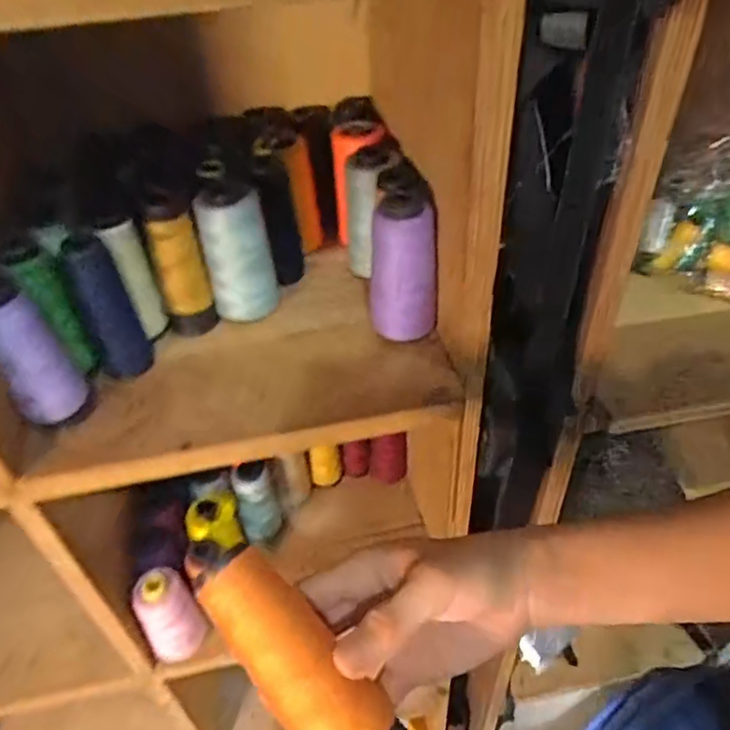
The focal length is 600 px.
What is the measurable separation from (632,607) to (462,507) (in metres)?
0.26

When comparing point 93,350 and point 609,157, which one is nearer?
point 609,157

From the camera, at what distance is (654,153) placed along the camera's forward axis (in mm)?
366

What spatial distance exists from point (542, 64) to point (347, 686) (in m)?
0.33

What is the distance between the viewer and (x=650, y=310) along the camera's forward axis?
0.58 m

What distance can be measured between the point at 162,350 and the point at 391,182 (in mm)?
231

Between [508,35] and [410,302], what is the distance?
7.90 inches

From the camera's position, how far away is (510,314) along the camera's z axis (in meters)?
0.48

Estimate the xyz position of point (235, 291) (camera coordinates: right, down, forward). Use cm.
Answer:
(-10.8, -6.2, 50.4)

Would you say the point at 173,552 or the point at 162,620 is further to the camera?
the point at 173,552

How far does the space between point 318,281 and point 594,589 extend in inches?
14.11

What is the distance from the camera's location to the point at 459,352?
0.48 metres

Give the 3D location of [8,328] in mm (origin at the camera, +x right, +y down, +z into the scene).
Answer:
(-228, -23, 384)

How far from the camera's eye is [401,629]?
270 millimetres

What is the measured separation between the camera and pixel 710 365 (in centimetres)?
52.5

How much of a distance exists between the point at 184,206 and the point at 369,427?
21.5cm

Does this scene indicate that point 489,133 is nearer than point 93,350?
Yes

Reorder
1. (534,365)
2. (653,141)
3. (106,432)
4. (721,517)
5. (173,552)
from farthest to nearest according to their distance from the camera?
(173,552), (534,365), (106,432), (653,141), (721,517)

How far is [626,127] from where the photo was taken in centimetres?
35.4

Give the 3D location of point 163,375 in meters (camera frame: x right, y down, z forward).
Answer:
(-0.161, 0.008, 0.480)

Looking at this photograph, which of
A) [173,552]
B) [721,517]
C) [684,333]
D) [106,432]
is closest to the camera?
[721,517]

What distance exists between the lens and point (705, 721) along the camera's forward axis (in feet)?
1.06

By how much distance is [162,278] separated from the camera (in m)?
0.48
